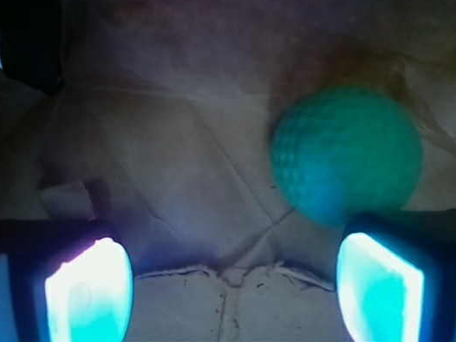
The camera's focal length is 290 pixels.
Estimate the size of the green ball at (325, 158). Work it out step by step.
Real size ≈ 3.9 cm
Edges: (274, 174), (418, 132)
Apparent size = √((418 - 274)² + (174 - 132)²) = 150 px
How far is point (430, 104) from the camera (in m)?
0.090
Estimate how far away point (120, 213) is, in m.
0.084
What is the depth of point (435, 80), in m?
0.086
